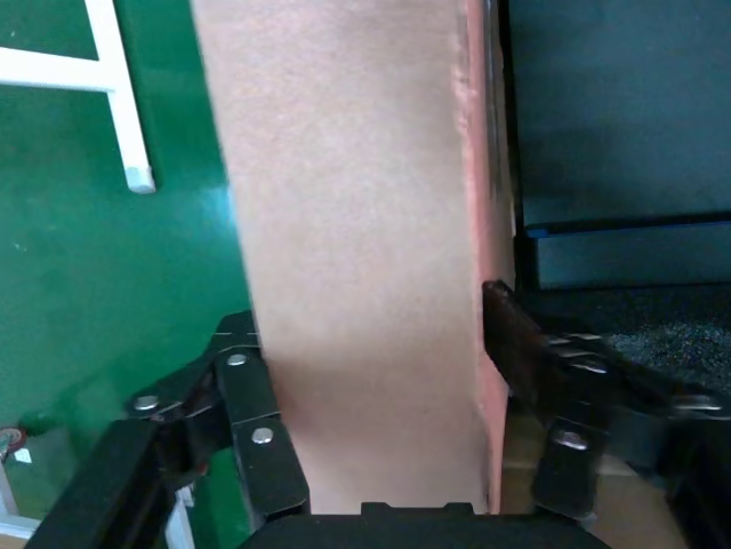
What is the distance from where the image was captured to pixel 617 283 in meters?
0.346

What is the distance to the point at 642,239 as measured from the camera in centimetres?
34.0

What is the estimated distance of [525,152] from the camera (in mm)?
348

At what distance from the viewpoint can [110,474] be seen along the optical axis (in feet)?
0.282

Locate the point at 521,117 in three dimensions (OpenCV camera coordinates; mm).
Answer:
(106, -107, 342)

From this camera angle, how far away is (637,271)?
0.343 metres

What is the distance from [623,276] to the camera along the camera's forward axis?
0.345 m

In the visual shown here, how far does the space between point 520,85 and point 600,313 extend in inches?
6.25

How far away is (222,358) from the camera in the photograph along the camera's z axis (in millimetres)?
122

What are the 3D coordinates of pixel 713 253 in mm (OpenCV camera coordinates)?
(223, -14, 333)

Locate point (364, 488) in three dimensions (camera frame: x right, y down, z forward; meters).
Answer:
(0.000, 0.056, 0.129)

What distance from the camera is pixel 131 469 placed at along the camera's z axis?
0.087 meters

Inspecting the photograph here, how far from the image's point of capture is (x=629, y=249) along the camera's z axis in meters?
0.342
